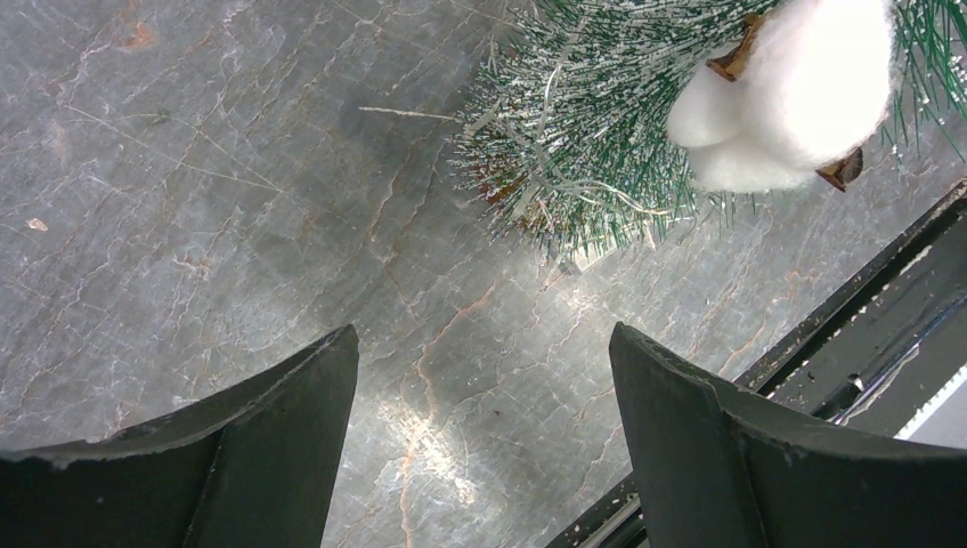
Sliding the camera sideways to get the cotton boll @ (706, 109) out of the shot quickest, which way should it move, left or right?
left
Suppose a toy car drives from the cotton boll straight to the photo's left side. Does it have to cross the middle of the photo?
yes
